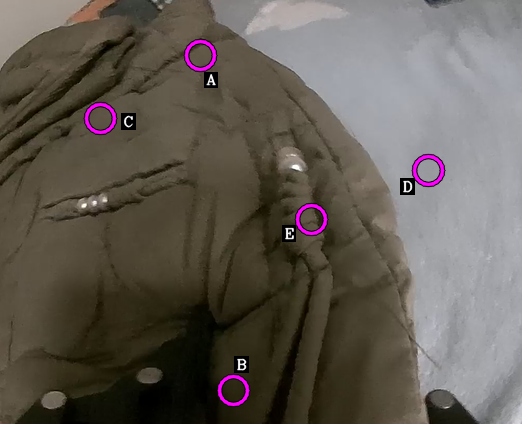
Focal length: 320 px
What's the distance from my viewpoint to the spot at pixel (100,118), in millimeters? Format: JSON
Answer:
{"estimate_mm": 259}
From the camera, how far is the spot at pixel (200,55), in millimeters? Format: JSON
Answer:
{"estimate_mm": 255}
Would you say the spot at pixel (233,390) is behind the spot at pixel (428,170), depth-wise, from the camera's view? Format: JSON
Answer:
{"estimate": false}
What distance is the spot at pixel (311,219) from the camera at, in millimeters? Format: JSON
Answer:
{"estimate_mm": 114}
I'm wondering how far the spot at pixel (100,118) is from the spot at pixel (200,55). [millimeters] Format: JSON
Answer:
{"estimate_mm": 106}
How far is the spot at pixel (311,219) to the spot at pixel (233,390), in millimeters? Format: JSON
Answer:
{"estimate_mm": 65}
